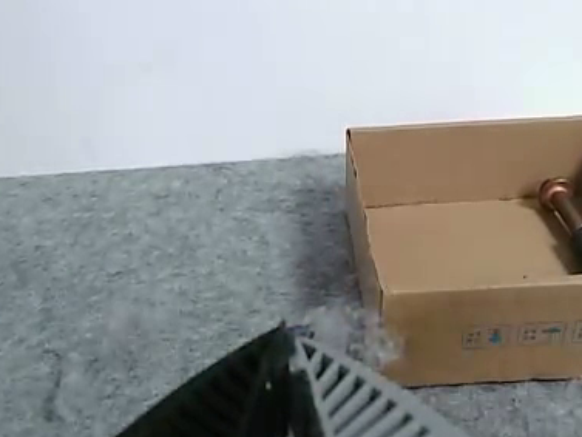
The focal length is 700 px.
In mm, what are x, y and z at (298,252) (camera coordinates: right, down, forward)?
(4, 19, 382)

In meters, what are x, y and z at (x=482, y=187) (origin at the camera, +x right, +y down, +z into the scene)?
(0.113, -0.018, 0.407)

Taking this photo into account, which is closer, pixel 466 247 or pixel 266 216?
pixel 466 247

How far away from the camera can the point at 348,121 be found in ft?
1.55

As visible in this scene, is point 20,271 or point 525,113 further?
point 525,113

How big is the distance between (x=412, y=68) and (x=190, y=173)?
16.3cm

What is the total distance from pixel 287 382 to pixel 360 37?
13.95 inches

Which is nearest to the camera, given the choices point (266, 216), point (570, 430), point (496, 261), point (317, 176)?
point (570, 430)

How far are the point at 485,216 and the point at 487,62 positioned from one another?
0.395 feet

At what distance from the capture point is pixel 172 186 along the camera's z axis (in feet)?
1.50

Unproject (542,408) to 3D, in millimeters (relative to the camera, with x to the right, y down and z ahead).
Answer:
(101, 76, 275)

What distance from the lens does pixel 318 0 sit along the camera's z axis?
43.3 cm

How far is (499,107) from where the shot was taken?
474 millimetres

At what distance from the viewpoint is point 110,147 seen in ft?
1.56

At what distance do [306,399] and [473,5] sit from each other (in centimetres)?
38.0

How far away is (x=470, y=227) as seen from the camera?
38.8 centimetres

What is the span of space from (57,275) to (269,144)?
6.69 inches

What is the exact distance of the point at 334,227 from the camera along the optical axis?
40.2 centimetres

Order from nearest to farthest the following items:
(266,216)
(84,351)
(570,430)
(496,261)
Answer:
(570,430) < (84,351) < (496,261) < (266,216)

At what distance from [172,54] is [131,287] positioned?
16.2 centimetres

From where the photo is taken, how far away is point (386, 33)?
0.45 meters

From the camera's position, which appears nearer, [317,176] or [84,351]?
[84,351]

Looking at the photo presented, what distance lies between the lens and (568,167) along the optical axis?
40.0 centimetres
